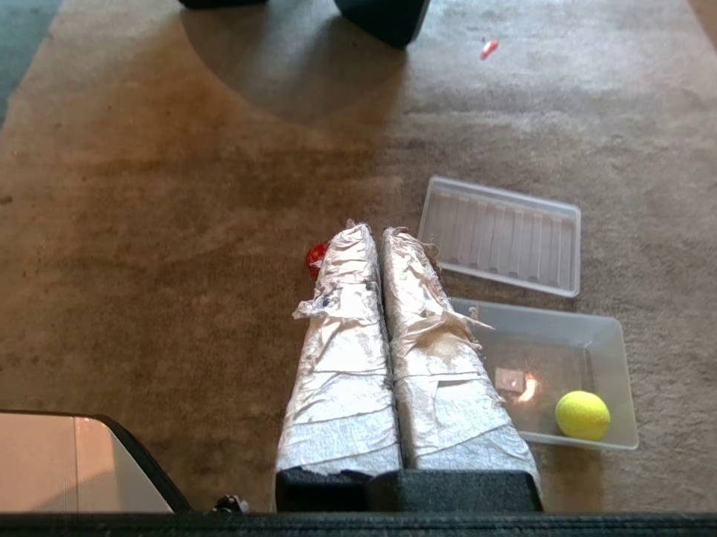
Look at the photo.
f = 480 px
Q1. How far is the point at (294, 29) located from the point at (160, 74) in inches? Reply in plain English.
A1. From the point at (294, 29) to the point at (160, 74) it is 12.7 inches.

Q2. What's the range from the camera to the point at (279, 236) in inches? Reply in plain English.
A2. The distance from the camera to the point at (279, 236) is 32.5 inches.

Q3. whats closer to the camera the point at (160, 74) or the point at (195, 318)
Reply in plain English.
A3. Between the point at (160, 74) and the point at (195, 318), the one closer to the camera is the point at (195, 318).

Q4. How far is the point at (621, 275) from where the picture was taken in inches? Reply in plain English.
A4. Along the camera's viewing axis, the point at (621, 275) is 32.5 inches out.

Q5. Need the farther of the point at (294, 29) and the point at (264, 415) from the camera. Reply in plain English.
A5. Between the point at (294, 29) and the point at (264, 415), the more distant from the lens is the point at (294, 29).

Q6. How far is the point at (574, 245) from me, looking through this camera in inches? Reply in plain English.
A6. The point at (574, 245) appears at a camera distance of 33.1 inches.

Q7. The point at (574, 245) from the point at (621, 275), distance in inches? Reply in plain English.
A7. Measured point to point, the point at (574, 245) and the point at (621, 275) are 3.5 inches apart.

